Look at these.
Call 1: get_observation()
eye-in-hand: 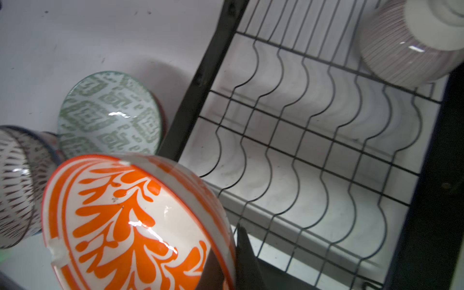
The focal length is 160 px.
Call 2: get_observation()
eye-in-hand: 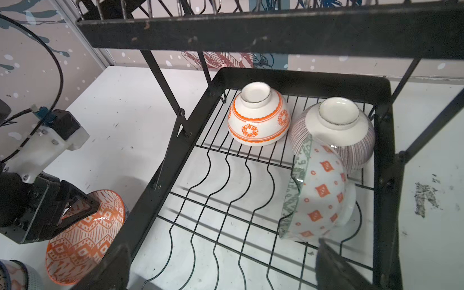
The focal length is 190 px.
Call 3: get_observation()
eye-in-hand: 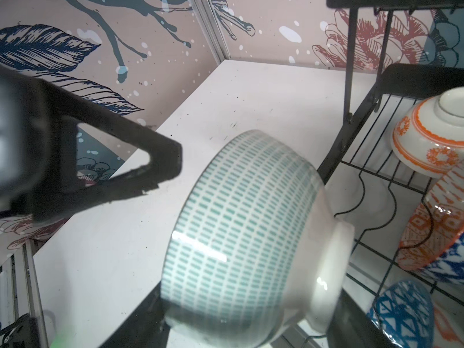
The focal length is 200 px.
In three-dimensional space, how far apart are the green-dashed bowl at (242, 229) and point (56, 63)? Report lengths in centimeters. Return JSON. {"answer_cm": 59.3}
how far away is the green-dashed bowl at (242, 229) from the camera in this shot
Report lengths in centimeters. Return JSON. {"answer_cm": 6.9}
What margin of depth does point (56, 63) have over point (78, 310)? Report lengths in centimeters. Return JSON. {"answer_cm": 9.4}
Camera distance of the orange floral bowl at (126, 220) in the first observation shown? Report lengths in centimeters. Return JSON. {"answer_cm": 12.0}
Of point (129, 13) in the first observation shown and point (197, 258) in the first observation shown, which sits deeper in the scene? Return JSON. {"answer": "point (129, 13) in the first observation shown"}
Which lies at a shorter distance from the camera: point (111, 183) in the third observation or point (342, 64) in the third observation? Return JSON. {"answer": "point (111, 183) in the third observation"}
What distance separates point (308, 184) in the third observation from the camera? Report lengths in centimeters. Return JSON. {"answer_cm": 7.9}
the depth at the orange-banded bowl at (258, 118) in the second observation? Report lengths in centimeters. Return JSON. {"answer_cm": 29.2}
